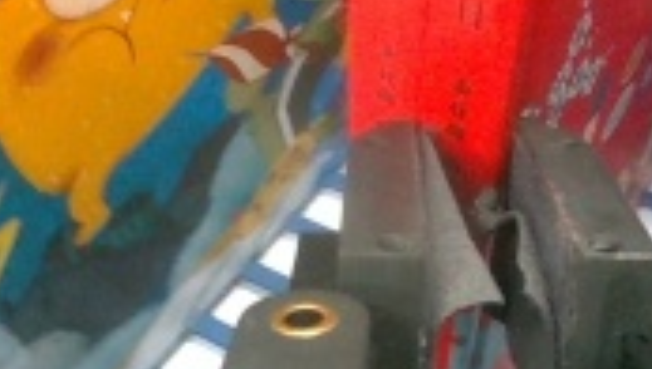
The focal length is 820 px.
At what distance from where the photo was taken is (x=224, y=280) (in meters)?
0.252

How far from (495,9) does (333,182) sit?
20.7cm

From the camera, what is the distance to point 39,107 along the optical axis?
16.2 cm

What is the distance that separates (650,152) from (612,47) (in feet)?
0.366

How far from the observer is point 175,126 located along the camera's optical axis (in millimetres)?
201

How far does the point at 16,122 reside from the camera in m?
0.159

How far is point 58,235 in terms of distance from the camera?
0.596 feet

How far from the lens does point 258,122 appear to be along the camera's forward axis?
233 mm

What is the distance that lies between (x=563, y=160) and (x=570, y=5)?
2.0 centimetres

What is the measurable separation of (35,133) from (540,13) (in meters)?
0.112

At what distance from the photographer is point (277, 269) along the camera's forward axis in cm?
26.5

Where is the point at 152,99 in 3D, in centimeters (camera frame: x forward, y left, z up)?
(19.0, 3.9, 2.0)

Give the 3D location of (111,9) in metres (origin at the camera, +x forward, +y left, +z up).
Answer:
(0.167, 0.043, 0.036)

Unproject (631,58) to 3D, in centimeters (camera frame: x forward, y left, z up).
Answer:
(16.1, -6.2, 2.6)

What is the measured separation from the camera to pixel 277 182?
256 millimetres

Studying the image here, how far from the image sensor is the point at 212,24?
0.647ft

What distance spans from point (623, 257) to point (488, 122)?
0.027 meters
